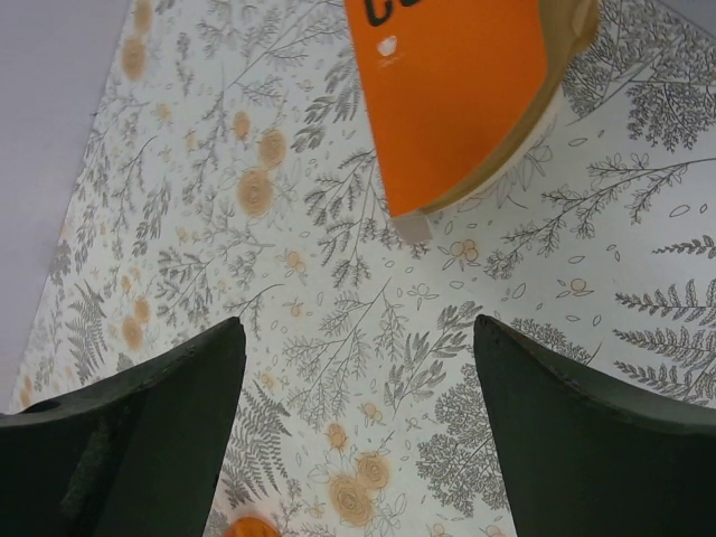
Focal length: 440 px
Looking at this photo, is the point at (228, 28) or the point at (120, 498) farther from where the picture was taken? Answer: the point at (228, 28)
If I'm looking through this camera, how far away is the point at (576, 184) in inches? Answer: 9.2 inches
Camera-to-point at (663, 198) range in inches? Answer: 8.4 inches
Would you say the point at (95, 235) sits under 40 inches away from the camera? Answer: yes
